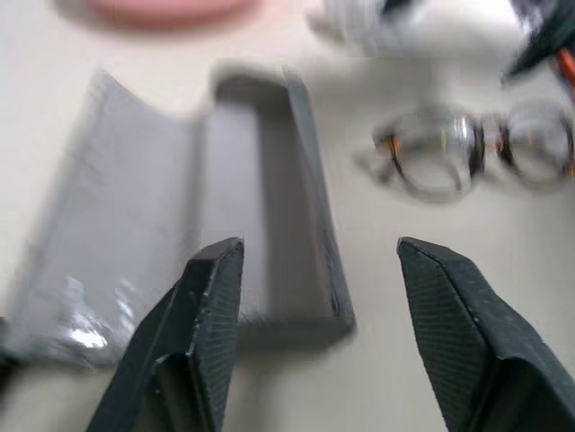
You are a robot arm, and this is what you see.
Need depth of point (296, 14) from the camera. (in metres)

About 0.315m.

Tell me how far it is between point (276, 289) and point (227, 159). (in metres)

About 0.084m.

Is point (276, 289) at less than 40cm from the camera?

Yes.

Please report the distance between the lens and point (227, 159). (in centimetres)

About 19.8cm.

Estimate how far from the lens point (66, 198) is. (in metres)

About 0.173m.

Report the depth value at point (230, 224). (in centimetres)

About 17.2cm.

